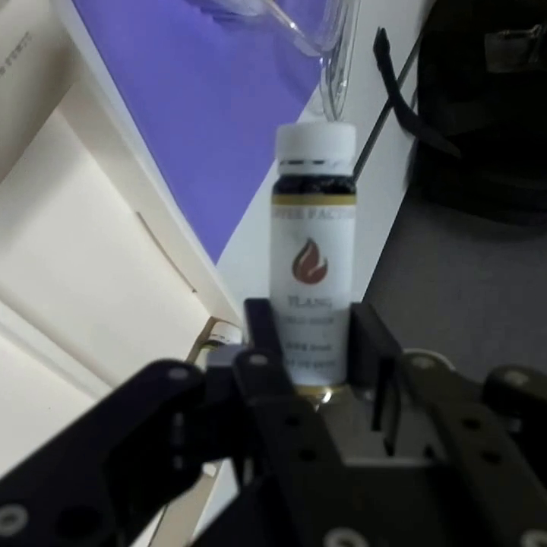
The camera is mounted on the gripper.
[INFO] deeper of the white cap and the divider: divider
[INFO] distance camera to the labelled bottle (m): 0.15
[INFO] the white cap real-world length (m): 0.02
